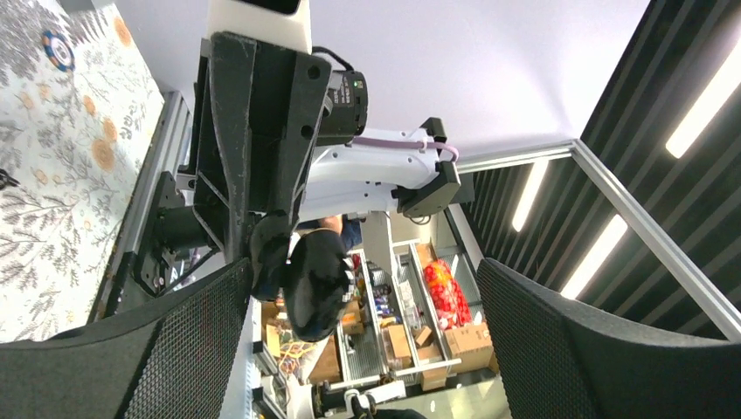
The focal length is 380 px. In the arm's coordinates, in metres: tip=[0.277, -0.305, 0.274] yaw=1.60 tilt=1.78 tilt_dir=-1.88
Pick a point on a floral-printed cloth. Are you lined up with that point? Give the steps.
Floral-printed cloth: at (78, 113)
Going straight down, the gripper lands at: (331, 268)
Gap right in the image: about -0.271 m
Gap up in the image: about 0.193 m
Image right, in the arm's axes = (cos(yaw), sin(yaw)) = (cos(1.60), sin(1.60)) = (-0.029, 1.000)
Image up, in the arm's axes = (-sin(yaw), cos(yaw)) = (-1.000, -0.029)
Move = gap right * image right + gap up * image up = -0.271 * (-0.029, 1.000) + 0.193 * (-1.000, -0.029) = (-0.185, -0.277) m
Target = tip + move = (0.277, -0.305) + (-0.185, -0.277) = (0.092, -0.582) m
Distance to move = sqrt((-0.185)^2 + (-0.277)^2) = 0.333 m
Lined up (within 0.02 m)? 0.333 >= 0.02, so no
